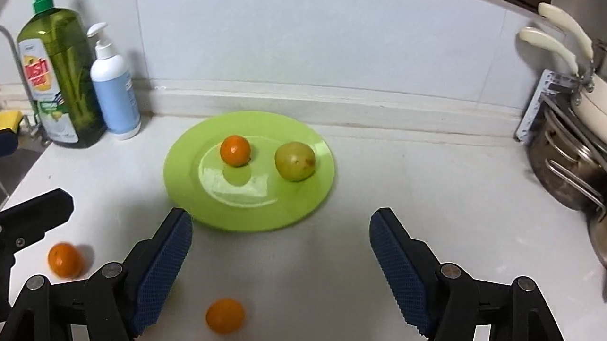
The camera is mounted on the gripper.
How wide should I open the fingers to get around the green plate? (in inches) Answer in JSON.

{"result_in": 8.5}

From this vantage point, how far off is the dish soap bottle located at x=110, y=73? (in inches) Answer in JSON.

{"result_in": 14.0}

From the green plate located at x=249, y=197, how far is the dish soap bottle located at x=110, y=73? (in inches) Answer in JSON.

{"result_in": 10.2}

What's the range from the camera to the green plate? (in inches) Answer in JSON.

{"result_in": 13.5}

